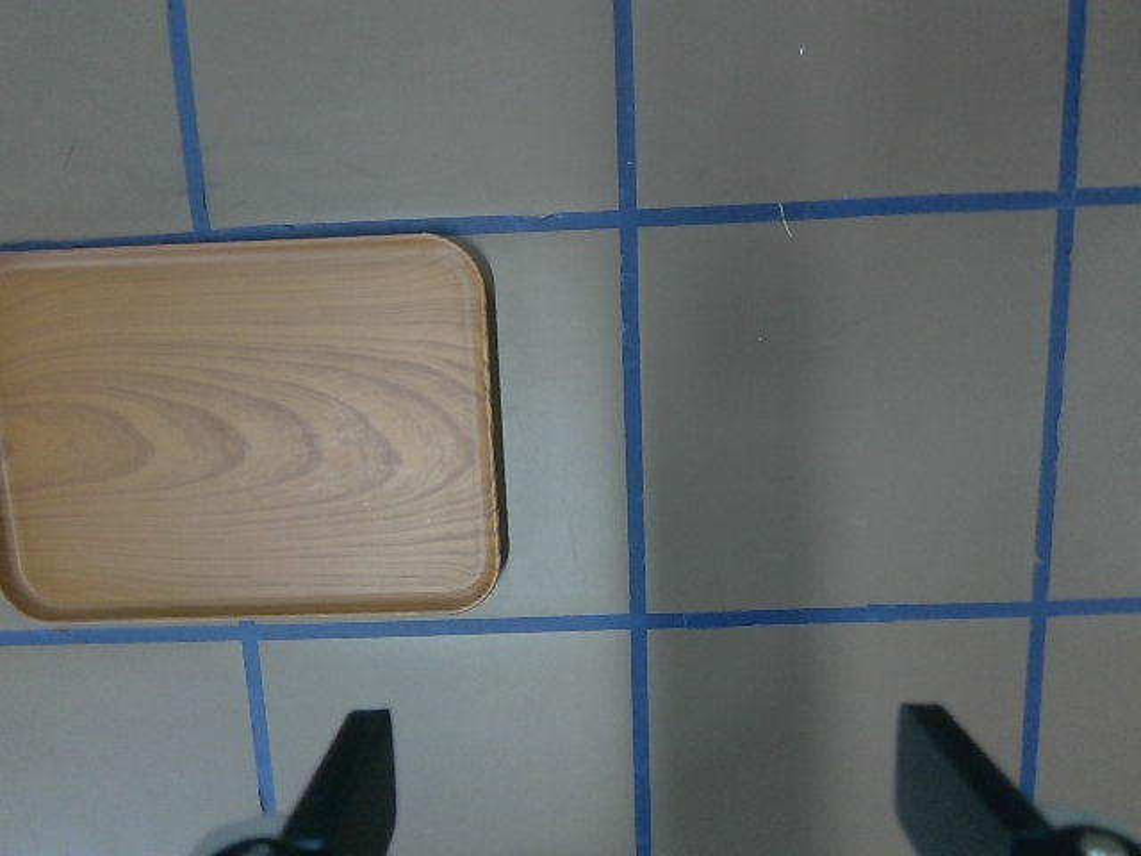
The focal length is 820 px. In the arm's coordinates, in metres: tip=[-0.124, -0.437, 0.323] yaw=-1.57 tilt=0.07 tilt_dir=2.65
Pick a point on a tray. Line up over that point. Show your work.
Tray: at (246, 428)
Where the gripper would land: (616, 432)
Gap right in the picture ≈ -0.219 m
Gap up in the picture ≈ 0.003 m
Picture right, in the arm's axes = (cos(yaw), sin(yaw)) = (cos(-1.57), sin(-1.57)) = (0.001, -1.000)
Picture up, in the arm's axes = (-sin(yaw), cos(yaw)) = (1.000, 0.001)
Move = gap right × picture right + gap up × picture up = -0.219 × (0.001, -1.000) + 0.003 × (1.000, 0.001) = (0.003, 0.219) m
New position = tip + move = (-0.124, -0.437) + (0.003, 0.219) = (-0.121, -0.218) m
Distance to move = √(0.003² + 0.219²) = 0.219 m
Lined up already (within 0.02 m)? 0.219 ≥ 0.02, so no
